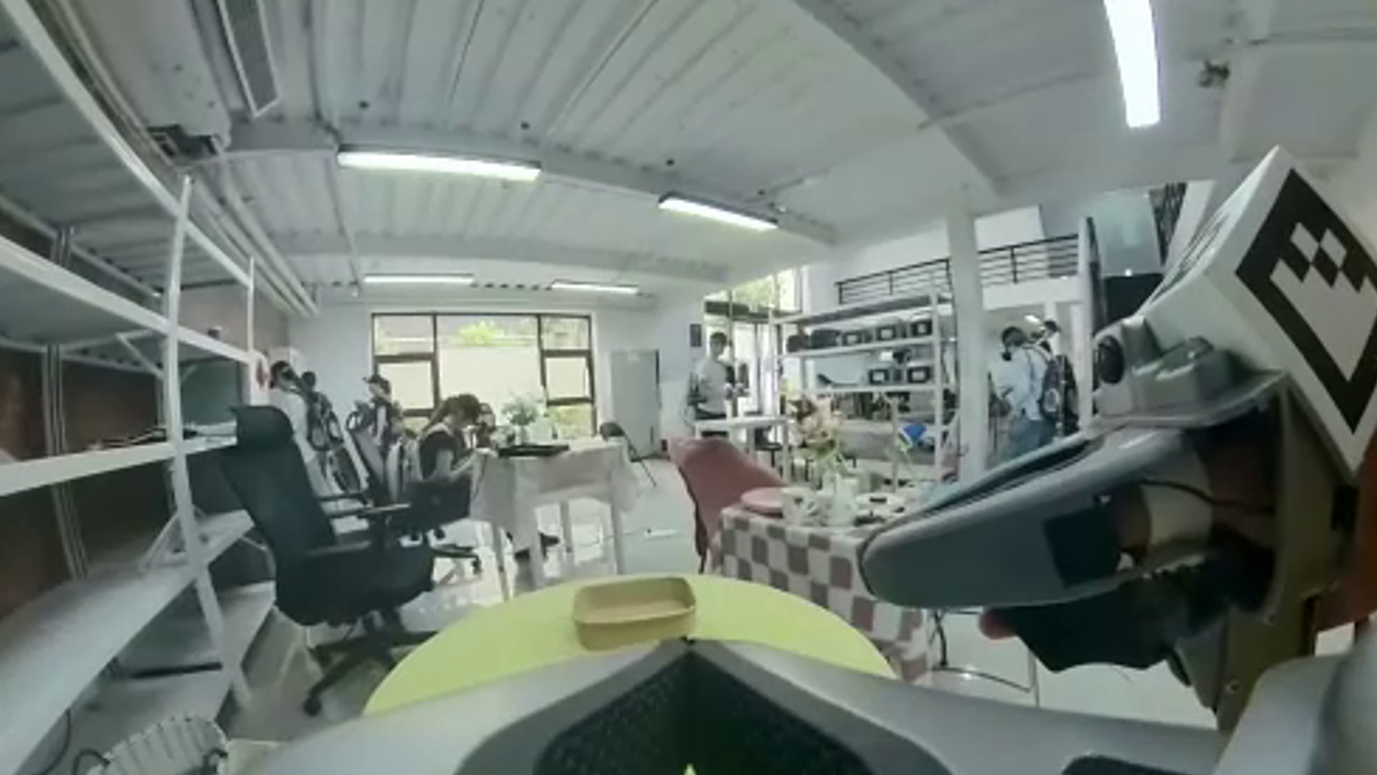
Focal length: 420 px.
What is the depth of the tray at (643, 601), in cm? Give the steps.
Real span ≈ 17.3 cm
Edge pixels: (576, 620), (692, 601)
Span in pixels = √((692 - 576)² + (620 - 601)²) = 118 px
Distance = focal length × real span / span in pixels = 420 × 17.3 / 118 = 61.6 cm
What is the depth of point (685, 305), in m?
5.699
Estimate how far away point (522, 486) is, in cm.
194.3
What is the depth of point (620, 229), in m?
4.448
